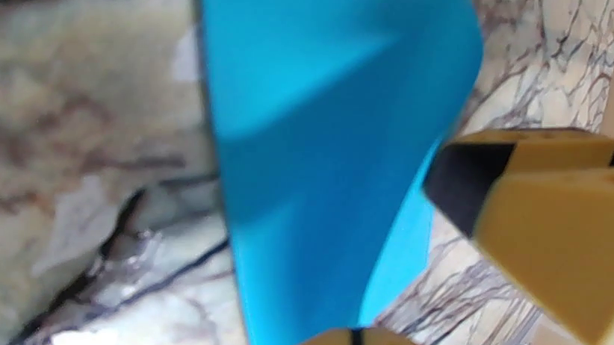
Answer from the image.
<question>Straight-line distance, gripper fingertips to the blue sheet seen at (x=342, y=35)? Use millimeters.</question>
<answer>69mm</answer>
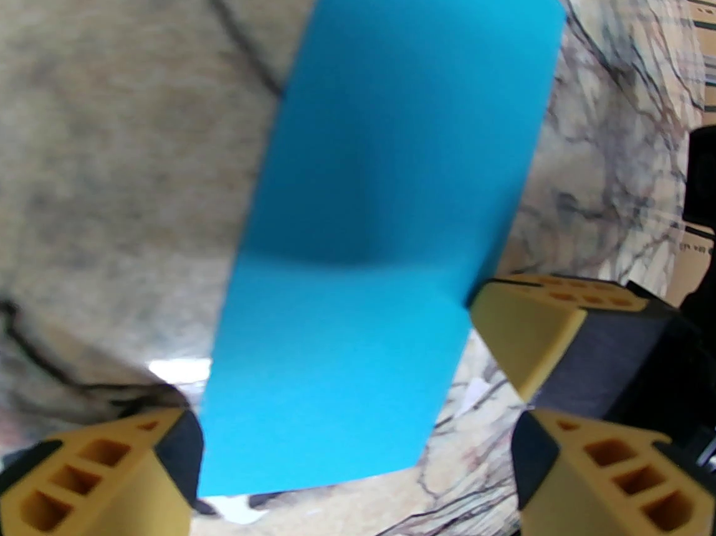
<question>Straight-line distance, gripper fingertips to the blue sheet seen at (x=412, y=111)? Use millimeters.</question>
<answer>81mm</answer>
